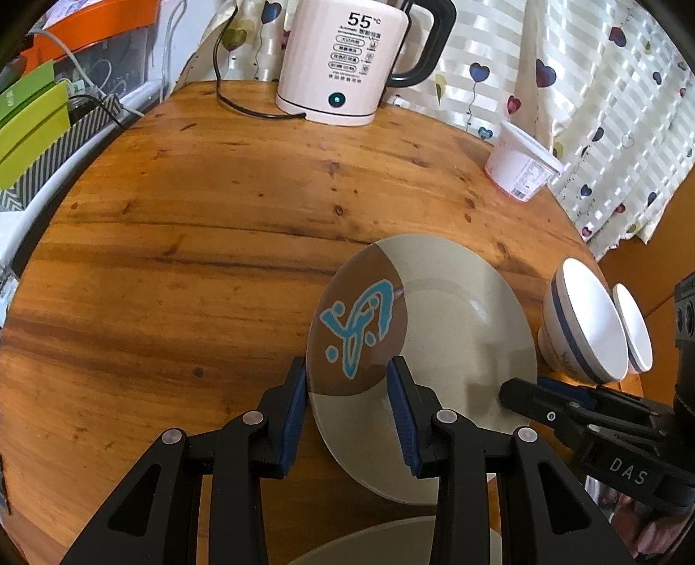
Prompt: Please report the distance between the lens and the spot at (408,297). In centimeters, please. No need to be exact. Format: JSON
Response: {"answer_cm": 15}

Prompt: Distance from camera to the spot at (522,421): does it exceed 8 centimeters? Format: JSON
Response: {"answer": true}

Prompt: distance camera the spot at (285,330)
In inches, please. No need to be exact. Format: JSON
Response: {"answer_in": 6}

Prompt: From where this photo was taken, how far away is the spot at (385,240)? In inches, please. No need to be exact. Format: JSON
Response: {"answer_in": 6}

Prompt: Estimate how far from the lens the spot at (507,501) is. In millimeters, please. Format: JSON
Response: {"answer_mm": 48}

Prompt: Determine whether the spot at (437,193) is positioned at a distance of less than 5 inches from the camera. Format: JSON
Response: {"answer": false}

